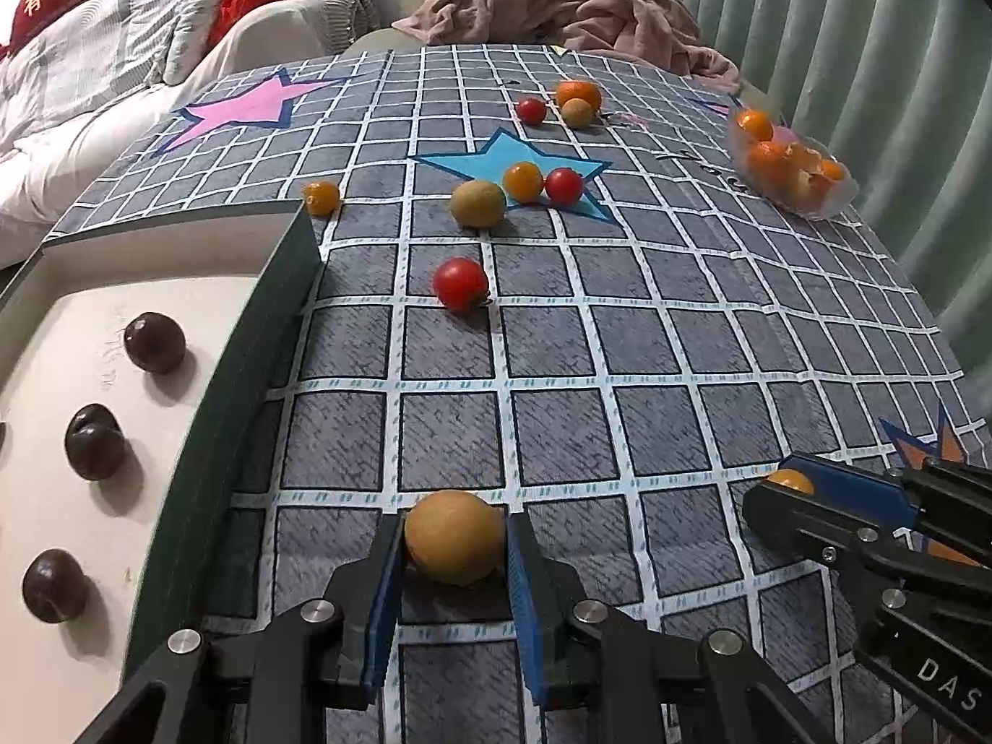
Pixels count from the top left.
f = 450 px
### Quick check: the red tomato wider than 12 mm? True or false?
True.

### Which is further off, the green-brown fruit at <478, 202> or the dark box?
The green-brown fruit.

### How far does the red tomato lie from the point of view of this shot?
Approx. 167 mm.

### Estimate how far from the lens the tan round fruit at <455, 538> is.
Approx. 106 mm.

